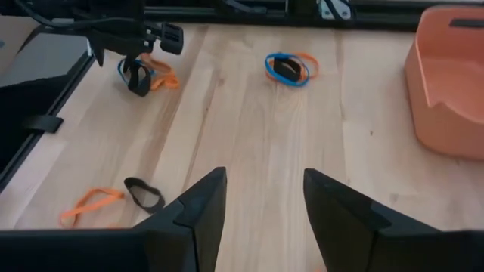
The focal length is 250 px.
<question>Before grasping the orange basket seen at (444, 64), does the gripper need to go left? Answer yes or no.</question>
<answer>no</answer>
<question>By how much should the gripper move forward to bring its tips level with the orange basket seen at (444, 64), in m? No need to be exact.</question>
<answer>0.30 metres</answer>
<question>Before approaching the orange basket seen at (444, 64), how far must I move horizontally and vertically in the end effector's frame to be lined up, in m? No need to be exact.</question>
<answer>right 0.30 metres, up 0.03 metres</answer>
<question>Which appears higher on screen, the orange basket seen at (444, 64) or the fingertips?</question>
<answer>the orange basket seen at (444, 64)</answer>
